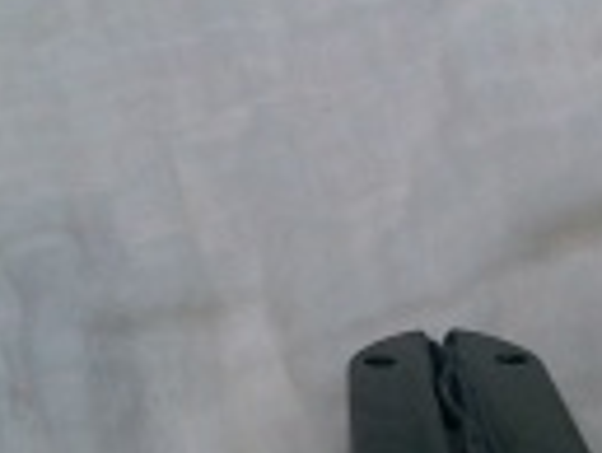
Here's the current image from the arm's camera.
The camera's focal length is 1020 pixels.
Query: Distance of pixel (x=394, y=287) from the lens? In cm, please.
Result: 12.2
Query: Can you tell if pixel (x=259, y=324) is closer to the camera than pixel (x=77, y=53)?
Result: Yes.
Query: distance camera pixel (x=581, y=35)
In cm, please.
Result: 13.6
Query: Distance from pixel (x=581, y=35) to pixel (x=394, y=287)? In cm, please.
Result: 4.4
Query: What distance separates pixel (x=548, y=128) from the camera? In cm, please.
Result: 12.9
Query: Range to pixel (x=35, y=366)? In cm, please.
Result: 12.2
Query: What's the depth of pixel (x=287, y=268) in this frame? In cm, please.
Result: 12.4
